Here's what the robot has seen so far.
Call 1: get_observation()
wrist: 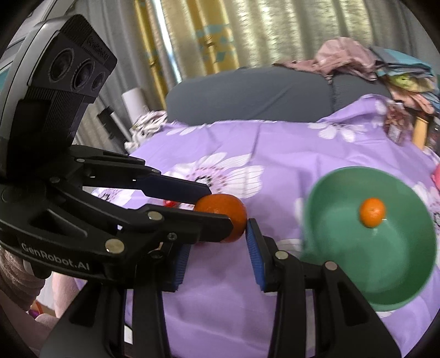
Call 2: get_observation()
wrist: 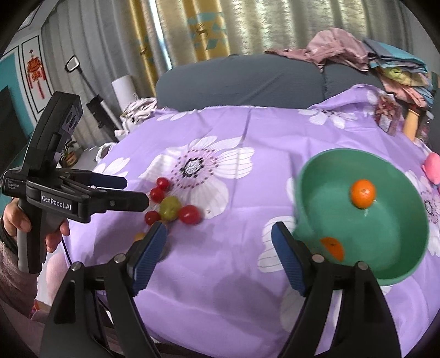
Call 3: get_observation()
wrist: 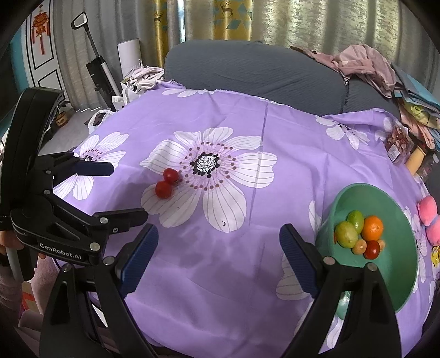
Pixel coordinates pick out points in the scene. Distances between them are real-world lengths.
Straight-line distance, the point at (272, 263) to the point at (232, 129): 292 millimeters.
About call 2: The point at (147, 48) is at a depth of 864 millimeters.
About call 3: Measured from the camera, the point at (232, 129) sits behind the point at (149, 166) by 98 millimeters.
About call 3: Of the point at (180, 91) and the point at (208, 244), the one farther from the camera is the point at (180, 91).
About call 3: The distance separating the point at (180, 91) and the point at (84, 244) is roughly 615 millimeters.
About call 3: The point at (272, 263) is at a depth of 182 millimeters.
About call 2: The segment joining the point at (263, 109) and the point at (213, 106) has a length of 231 millimeters.
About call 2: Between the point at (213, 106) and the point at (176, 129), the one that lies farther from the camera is the point at (213, 106).
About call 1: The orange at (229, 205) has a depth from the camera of 114 millimeters.
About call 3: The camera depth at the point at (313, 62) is 437 millimeters.
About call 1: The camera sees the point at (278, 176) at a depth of 292 millimeters.
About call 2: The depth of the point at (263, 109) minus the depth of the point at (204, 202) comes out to 258 millimeters.
